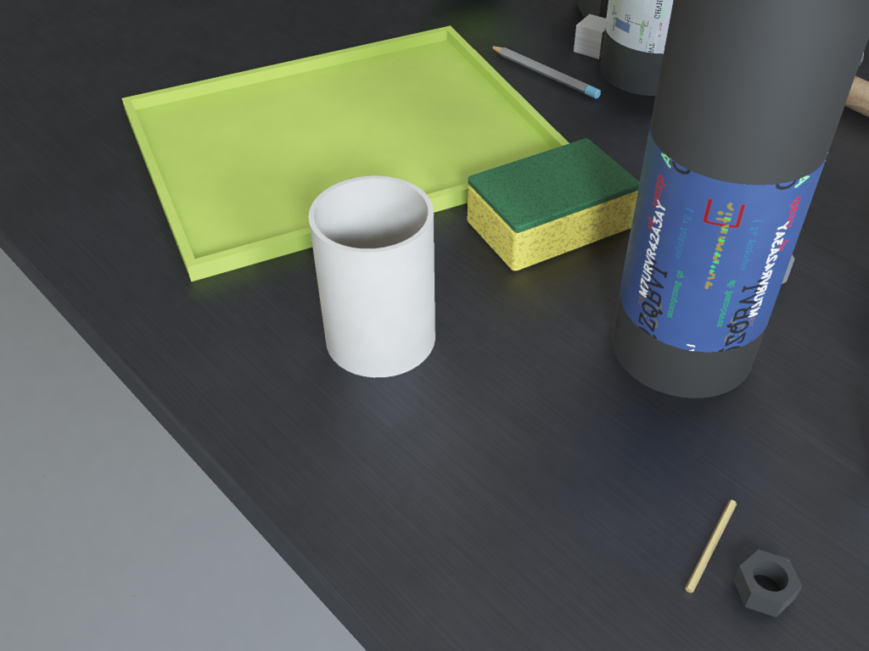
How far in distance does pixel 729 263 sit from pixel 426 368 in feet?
0.629

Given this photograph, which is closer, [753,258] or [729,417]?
[753,258]

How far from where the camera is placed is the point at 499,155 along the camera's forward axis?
710mm

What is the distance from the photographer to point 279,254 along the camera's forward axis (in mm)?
628

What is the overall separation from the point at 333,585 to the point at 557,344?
211 millimetres

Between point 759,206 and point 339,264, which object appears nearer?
point 759,206

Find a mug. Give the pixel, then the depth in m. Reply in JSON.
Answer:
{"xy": [375, 282], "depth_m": 0.492}

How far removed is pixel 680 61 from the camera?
1.344 feet

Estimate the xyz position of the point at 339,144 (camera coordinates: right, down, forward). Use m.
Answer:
(-0.077, -0.147, 0.724)

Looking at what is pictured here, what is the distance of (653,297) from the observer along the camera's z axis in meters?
0.495

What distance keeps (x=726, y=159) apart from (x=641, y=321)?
0.123m

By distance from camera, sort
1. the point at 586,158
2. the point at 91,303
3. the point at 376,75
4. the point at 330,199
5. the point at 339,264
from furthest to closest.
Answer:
1. the point at 376,75
2. the point at 586,158
3. the point at 91,303
4. the point at 330,199
5. the point at 339,264

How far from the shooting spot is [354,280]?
0.492 metres

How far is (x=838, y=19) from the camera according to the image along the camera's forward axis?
0.369 metres

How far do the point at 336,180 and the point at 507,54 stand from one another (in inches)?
9.45

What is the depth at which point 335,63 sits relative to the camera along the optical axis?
0.816 meters

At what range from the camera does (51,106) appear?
2.548 ft

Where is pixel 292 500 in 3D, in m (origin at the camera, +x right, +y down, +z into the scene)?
(-0.077, 0.095, 0.484)
